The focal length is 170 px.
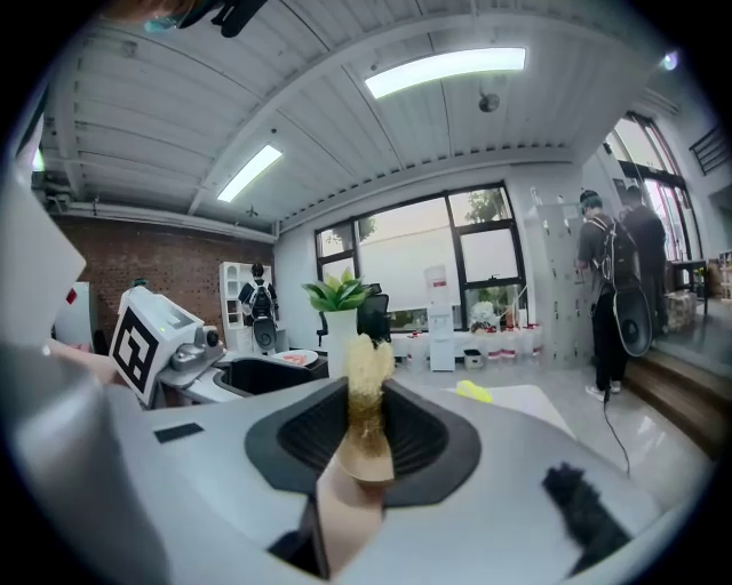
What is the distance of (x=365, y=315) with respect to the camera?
260.0 centimetres

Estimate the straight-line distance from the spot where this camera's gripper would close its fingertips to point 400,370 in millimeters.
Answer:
2418

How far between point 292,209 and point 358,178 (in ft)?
5.031

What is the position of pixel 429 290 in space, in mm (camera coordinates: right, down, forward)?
(776, -43, 2146)

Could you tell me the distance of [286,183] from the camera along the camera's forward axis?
2.313 metres

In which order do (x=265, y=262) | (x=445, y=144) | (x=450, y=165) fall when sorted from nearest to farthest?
(x=445, y=144), (x=450, y=165), (x=265, y=262)

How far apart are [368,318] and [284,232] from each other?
290.6 centimetres

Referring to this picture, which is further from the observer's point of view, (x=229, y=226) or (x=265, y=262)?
(x=265, y=262)

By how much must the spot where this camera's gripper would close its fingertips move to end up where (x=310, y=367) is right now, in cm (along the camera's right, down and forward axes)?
(-14.8, 14.0, 31.3)

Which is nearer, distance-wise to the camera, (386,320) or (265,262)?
(386,320)

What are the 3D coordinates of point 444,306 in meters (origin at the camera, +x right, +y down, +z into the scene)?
(0.926, 0.157, 2.019)

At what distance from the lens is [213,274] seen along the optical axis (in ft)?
8.315

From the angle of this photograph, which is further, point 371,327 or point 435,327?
point 371,327

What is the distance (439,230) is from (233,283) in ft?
12.221

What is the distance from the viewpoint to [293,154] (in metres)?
1.769

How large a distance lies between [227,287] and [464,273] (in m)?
3.994

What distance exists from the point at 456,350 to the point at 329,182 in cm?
323.1

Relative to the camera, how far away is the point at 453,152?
1932 mm

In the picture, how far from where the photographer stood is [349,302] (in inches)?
14.72

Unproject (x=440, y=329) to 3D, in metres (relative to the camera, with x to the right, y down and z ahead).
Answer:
(0.897, 0.446, 2.040)

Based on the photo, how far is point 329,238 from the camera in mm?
3453

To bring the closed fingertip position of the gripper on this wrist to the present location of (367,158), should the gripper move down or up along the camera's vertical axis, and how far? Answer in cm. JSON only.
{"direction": "up", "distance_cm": 197.5}

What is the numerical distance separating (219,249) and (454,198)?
4.359 m

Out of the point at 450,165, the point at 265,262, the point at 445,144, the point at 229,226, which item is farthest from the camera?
the point at 265,262

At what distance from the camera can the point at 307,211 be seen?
125.88 inches

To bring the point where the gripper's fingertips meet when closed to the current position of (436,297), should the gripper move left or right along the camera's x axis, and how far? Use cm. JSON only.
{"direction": "right", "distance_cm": 86.2}

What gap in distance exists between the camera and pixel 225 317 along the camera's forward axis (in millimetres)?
2527
